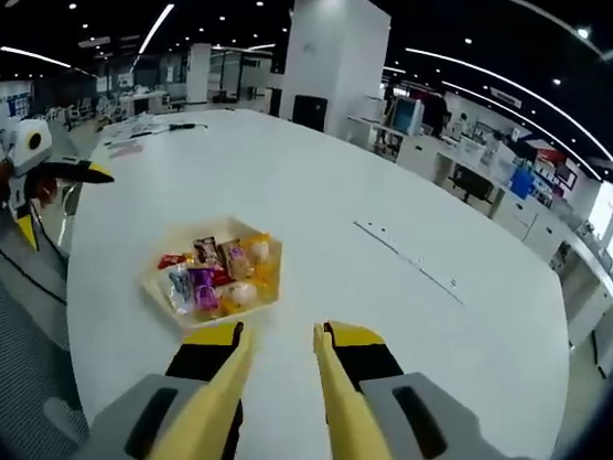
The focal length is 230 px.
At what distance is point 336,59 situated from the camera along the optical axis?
2302mm

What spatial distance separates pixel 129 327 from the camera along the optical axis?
8.50 inches

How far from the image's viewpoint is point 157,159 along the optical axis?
642 millimetres

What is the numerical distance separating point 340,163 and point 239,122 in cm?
74.1

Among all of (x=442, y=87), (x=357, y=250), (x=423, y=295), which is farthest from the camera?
(x=442, y=87)

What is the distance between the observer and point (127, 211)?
1.304 ft

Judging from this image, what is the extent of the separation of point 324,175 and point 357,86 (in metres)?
2.736

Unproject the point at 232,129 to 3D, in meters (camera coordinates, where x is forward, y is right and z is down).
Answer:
(1.072, -0.374, -0.515)

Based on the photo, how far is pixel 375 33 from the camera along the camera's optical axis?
2.316 meters

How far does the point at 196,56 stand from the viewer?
464.3 centimetres

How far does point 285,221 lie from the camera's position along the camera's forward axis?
47.6cm

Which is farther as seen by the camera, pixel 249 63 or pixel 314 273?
pixel 249 63

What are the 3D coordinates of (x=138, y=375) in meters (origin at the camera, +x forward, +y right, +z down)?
(0.172, -0.183, 0.168)

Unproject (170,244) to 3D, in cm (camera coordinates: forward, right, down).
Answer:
(32.9, -21.8, 2.5)

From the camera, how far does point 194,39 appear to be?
4.310 metres

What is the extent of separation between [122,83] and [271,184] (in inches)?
275.64

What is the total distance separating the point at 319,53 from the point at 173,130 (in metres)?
2.471

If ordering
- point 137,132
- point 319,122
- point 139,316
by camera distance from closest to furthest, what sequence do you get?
point 139,316
point 137,132
point 319,122

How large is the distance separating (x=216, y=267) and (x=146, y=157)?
2.073 ft

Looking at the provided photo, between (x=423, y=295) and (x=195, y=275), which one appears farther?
(x=423, y=295)

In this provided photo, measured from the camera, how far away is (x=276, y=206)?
1.698 feet

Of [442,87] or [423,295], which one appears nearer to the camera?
[423,295]

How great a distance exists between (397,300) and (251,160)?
0.609 meters
